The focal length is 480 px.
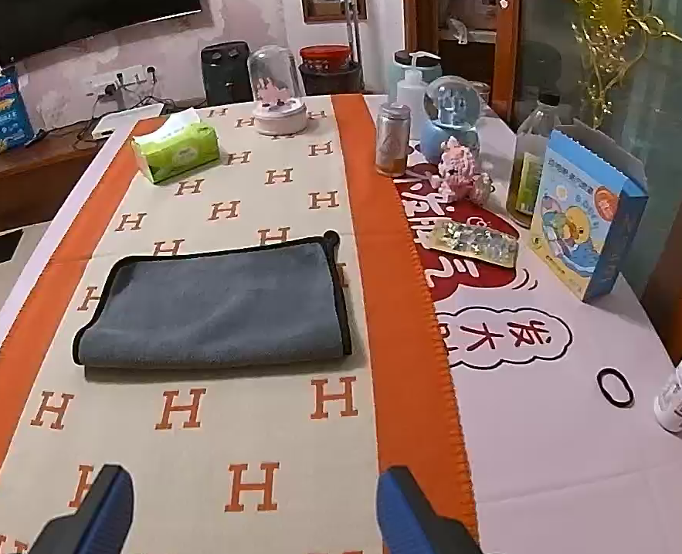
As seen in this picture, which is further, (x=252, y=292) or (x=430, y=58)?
(x=430, y=58)

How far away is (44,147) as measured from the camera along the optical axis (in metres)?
2.002

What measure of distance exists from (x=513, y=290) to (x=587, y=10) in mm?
497

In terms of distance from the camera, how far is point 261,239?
63.1 cm

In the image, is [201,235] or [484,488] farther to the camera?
[201,235]

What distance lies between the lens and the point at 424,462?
0.385m

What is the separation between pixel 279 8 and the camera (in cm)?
196.8

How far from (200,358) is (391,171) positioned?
45.1 cm

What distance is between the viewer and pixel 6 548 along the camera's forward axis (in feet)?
0.964

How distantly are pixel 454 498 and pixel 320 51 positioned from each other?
1.856 metres

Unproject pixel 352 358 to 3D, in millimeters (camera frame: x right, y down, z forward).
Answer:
(12, 82, 473)

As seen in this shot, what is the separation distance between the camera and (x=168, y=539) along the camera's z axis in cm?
32.4

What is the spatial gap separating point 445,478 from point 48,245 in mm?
662

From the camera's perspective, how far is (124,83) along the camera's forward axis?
208.8cm

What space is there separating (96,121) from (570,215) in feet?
7.599

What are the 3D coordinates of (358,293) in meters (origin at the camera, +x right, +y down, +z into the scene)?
(0.021, 0.019, 0.546)

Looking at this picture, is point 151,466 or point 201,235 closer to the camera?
point 151,466

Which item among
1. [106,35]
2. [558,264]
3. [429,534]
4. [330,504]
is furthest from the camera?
[106,35]

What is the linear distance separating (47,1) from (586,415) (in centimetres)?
252.6

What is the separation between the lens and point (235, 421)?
41.6cm

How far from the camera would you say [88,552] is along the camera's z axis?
2.90 inches

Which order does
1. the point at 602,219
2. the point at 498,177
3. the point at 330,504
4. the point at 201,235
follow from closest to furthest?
the point at 330,504
the point at 602,219
the point at 201,235
the point at 498,177

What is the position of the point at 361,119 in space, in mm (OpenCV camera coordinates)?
(51, -326, 942)
